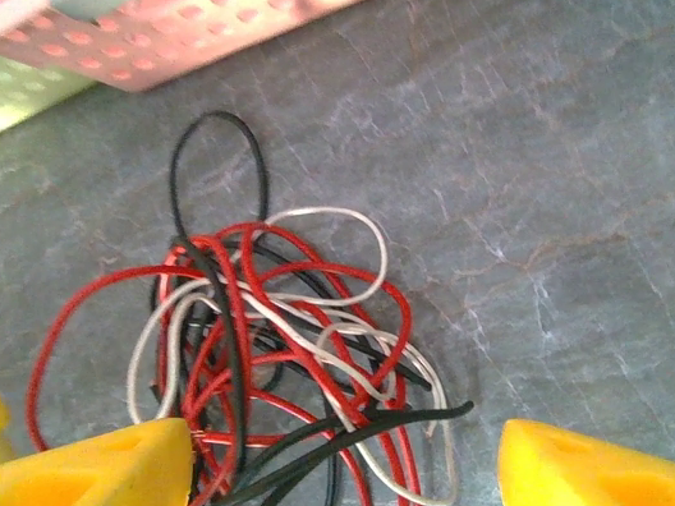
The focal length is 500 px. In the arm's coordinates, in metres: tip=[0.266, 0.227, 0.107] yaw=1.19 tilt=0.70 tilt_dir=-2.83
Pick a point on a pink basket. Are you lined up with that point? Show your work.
Pink basket: pixel (234, 0)
Going straight down, the gripper lands at: (468, 371)
Gap right in the picture ≈ -0.072 m
Gap up in the picture ≈ 0.133 m
Picture right, in the arm's axes = (cos(yaw), sin(yaw)) = (cos(1.19), sin(1.19)) = (0.372, 0.928)
Picture up, in the arm's axes = (-sin(yaw), cos(yaw)) = (-0.928, 0.372)
Move = gap right × picture right + gap up × picture up = -0.072 × (0.372, 0.928) + 0.133 × (-0.928, 0.372) = (-0.150, -0.017) m
Goal = tip + move = (0.266, 0.227) + (-0.150, -0.017) = (0.116, 0.210) m
Distance to move = √((-0.150)² + (-0.017)²) = 0.151 m
Lined up (within 0.02 m)? 0.151 ≥ 0.02, so no
